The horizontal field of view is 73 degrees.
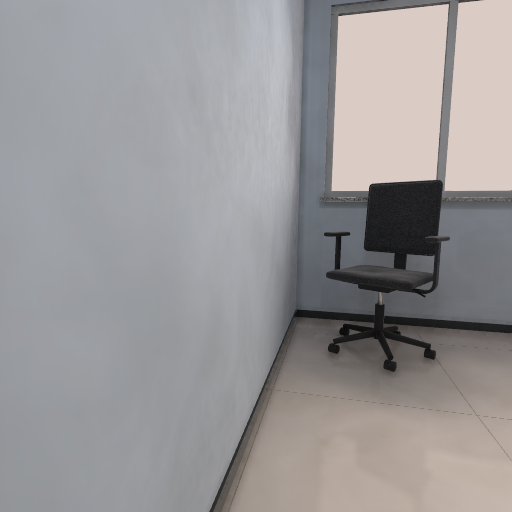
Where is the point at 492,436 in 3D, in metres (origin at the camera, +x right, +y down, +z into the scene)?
(0.830, 0.633, 1.208)

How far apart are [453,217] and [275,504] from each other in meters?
2.120

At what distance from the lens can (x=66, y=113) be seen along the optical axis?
0.341m

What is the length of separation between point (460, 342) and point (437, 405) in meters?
0.900

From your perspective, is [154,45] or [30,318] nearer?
[30,318]

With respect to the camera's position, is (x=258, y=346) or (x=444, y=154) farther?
(x=444, y=154)

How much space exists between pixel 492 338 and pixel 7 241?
264.2 centimetres

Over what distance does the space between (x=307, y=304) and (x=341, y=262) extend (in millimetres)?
407

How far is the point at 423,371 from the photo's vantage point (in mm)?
1717

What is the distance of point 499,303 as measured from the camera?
2.320 metres

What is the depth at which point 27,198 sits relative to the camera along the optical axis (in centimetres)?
30.1

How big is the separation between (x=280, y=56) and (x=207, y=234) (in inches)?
46.45

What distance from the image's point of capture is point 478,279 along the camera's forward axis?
7.653 ft

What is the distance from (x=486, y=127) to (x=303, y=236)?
139.2 cm

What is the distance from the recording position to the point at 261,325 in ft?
4.426

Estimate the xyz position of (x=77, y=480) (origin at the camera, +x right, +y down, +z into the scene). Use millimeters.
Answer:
(-195, 245, 376)

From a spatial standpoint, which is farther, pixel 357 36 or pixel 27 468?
pixel 357 36

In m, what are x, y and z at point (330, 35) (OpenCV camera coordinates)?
(0.518, -1.533, 2.394)

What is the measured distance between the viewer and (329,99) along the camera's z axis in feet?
8.003

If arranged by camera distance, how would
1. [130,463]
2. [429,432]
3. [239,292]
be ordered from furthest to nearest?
[429,432] > [239,292] > [130,463]

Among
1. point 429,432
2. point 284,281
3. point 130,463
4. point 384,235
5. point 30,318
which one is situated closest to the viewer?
point 30,318

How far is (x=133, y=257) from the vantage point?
0.465m

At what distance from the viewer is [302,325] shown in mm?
2421
